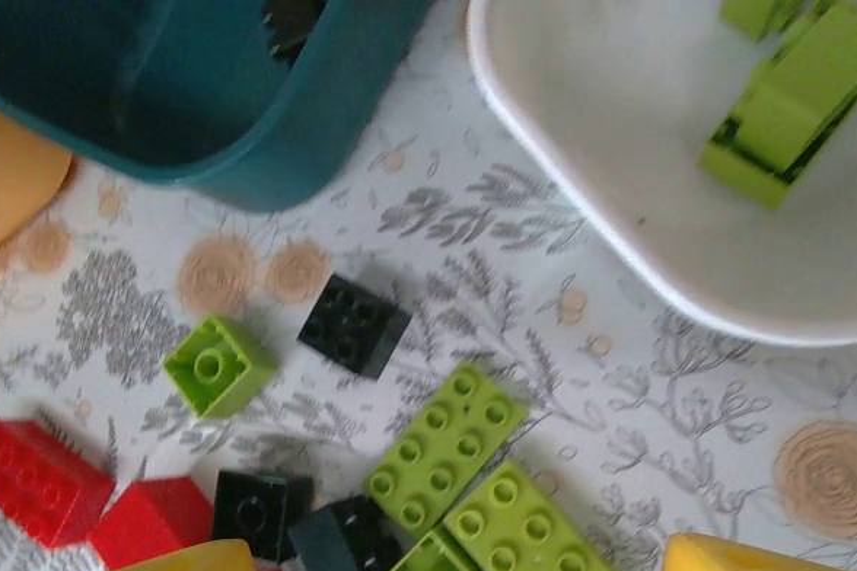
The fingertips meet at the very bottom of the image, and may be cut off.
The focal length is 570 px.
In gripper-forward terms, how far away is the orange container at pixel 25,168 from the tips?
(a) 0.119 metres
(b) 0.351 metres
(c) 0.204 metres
c
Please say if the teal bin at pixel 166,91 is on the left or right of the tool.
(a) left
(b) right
a
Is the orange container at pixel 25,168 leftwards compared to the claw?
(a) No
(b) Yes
b
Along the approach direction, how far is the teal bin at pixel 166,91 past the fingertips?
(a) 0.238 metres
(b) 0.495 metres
a
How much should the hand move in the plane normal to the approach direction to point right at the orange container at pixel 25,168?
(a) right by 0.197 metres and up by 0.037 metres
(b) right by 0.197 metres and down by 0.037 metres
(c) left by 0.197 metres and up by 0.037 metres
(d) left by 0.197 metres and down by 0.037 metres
c
